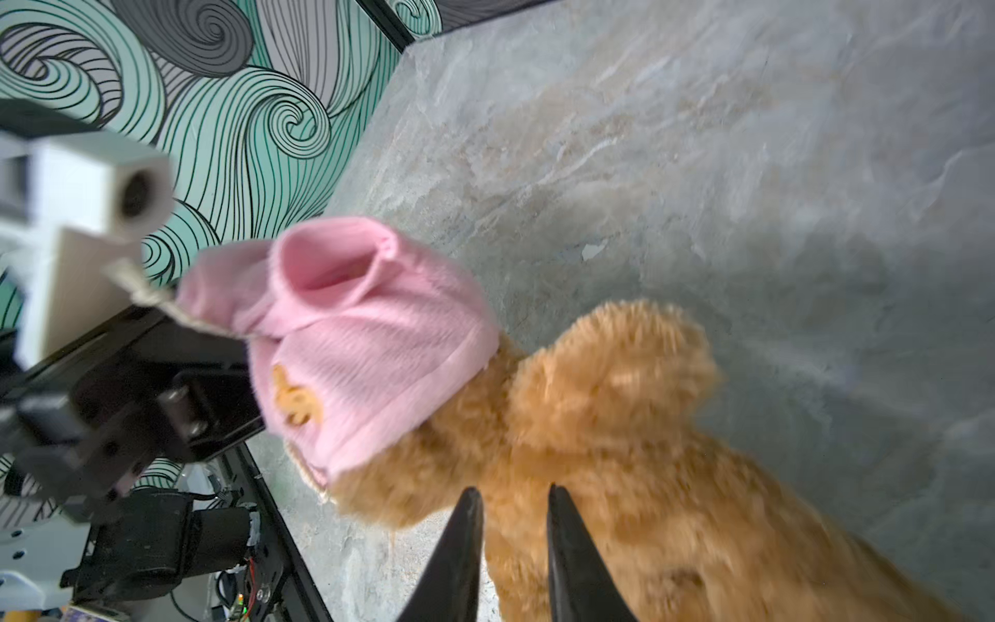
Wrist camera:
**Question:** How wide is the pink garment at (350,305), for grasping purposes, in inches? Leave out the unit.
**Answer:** 3.8

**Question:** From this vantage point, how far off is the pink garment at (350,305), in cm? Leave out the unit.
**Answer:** 14.7

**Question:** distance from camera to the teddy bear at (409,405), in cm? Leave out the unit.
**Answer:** 13.3

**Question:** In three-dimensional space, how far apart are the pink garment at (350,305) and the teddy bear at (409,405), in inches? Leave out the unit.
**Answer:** 1.9

